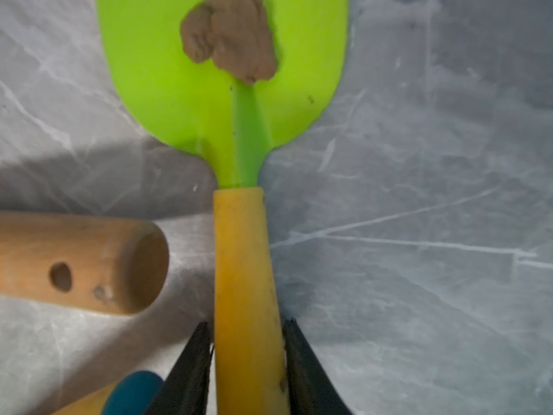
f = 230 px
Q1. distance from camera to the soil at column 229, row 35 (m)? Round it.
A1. 0.07

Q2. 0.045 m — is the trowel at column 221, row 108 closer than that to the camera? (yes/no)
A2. no

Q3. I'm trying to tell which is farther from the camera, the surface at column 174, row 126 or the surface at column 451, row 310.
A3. surface at column 451, row 310

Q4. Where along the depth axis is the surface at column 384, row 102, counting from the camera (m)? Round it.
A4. 0.09

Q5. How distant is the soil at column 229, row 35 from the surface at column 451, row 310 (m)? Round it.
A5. 0.13

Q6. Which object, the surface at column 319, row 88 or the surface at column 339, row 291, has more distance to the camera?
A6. surface at column 339, row 291

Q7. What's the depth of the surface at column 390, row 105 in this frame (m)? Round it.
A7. 0.09

